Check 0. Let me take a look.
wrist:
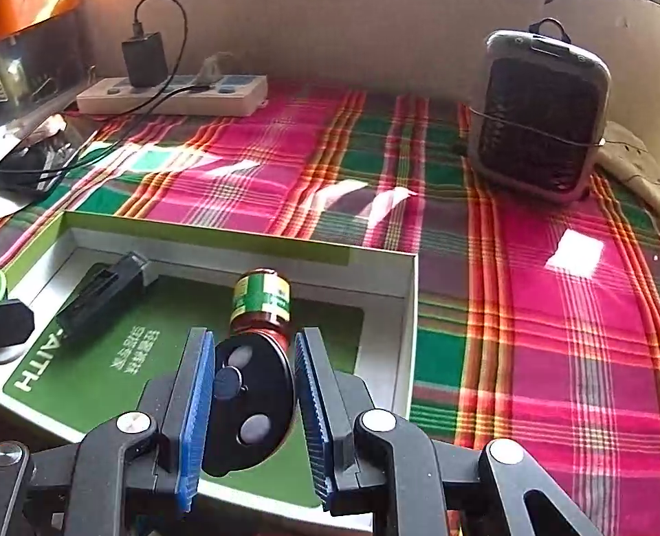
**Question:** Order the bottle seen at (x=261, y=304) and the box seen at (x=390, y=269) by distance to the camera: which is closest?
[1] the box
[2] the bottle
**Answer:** 2

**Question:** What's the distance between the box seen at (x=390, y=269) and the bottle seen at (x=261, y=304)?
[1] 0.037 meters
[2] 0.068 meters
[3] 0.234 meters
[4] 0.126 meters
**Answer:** 4

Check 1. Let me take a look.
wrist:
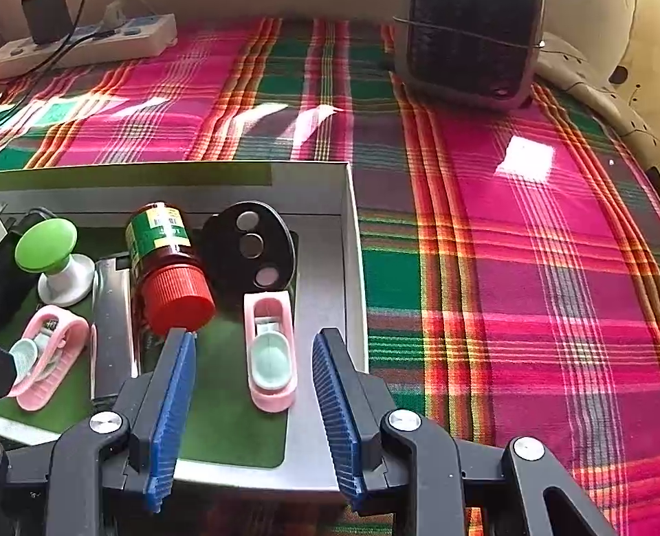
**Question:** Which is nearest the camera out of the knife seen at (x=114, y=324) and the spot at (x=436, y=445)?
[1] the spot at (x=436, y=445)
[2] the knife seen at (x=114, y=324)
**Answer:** 1

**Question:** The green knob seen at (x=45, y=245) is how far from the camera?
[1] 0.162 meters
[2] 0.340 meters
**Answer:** 1

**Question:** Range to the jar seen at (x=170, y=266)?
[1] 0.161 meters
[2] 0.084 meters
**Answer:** 1

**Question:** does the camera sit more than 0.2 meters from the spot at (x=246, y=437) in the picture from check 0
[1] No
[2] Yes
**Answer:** 1

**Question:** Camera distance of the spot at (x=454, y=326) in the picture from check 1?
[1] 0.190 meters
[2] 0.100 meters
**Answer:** 1

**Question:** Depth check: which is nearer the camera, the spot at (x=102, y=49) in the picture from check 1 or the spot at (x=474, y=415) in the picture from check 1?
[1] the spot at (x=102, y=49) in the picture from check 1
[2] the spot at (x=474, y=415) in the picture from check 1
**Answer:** 2

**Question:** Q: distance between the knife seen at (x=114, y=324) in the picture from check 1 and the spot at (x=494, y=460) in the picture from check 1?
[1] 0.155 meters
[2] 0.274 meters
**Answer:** 1

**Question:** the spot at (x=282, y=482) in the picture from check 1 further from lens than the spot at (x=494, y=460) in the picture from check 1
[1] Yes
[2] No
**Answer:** 1

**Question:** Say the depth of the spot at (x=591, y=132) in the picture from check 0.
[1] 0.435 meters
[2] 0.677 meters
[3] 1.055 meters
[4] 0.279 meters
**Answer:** 4

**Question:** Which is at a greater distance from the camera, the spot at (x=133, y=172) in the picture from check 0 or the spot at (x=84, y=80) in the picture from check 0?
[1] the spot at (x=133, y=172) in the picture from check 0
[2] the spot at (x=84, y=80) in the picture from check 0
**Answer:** 2

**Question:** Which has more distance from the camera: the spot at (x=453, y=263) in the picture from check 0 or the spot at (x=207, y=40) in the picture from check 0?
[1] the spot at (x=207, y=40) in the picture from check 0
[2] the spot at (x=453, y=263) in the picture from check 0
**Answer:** 1

